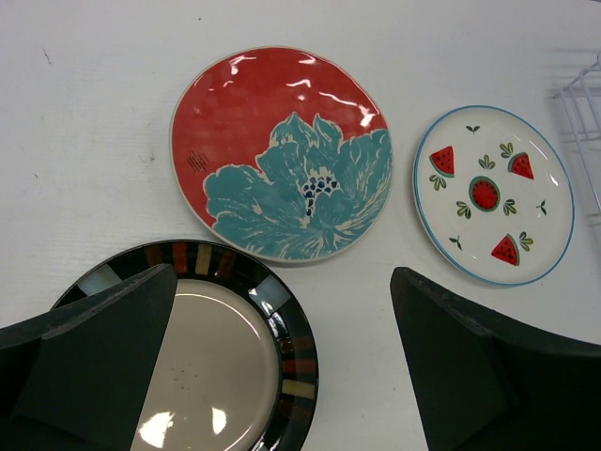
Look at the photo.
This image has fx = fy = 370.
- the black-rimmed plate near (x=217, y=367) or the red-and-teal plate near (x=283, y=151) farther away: the red-and-teal plate
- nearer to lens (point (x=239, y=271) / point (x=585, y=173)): point (x=239, y=271)
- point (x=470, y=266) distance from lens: 38.3 cm
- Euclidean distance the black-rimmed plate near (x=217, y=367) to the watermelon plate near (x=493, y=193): 34.6 cm
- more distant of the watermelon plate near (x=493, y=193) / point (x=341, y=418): the watermelon plate near (x=493, y=193)
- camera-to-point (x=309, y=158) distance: 36.5 cm
